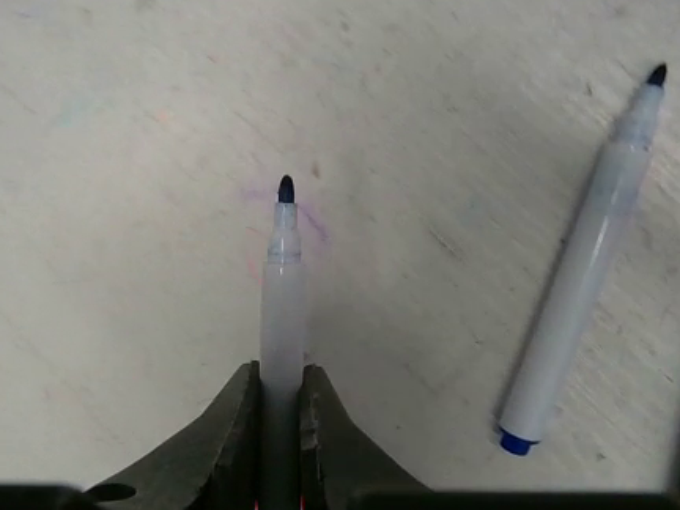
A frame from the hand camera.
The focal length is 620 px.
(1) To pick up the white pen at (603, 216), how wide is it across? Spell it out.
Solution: one centimetre
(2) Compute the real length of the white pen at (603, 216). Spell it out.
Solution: nine centimetres
